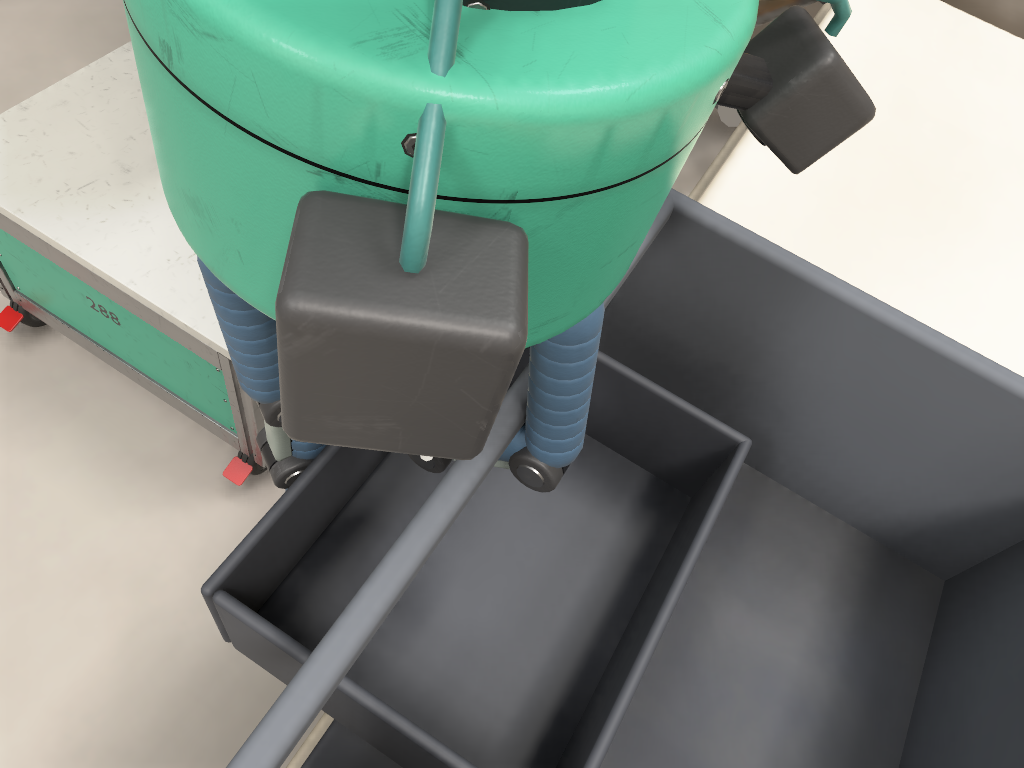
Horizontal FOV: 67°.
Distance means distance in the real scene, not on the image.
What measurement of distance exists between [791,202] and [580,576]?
271mm

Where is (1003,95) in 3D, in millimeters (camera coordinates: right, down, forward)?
(343, -201, 544)

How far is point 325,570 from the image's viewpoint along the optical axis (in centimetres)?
26.2

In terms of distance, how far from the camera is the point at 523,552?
0.278 meters

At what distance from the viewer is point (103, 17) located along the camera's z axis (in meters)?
1.599

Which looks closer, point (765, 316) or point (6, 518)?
point (765, 316)

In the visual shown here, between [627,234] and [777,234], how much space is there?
321mm

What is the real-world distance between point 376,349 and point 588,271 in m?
0.048

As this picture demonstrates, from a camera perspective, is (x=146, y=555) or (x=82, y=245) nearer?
(x=82, y=245)

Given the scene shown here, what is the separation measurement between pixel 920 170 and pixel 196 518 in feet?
3.149

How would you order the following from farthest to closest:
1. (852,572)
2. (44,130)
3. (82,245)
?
(44,130) > (82,245) > (852,572)

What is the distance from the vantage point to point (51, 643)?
95.7 centimetres

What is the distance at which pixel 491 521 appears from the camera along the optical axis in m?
0.282

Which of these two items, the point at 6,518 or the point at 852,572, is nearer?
the point at 852,572

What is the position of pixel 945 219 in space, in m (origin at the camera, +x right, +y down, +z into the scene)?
(0.254, -0.096, 0.456)

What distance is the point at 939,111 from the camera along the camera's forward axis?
518 mm

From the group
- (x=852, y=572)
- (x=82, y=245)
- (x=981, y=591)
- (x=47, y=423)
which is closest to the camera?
(x=981, y=591)

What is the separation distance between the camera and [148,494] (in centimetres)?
107.9

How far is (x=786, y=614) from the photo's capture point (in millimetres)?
295

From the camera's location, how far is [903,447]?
278mm

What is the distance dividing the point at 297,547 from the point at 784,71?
196 mm

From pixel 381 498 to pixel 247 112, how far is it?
195 mm

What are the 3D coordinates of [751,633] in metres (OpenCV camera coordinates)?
(0.088, 0.092, 0.288)
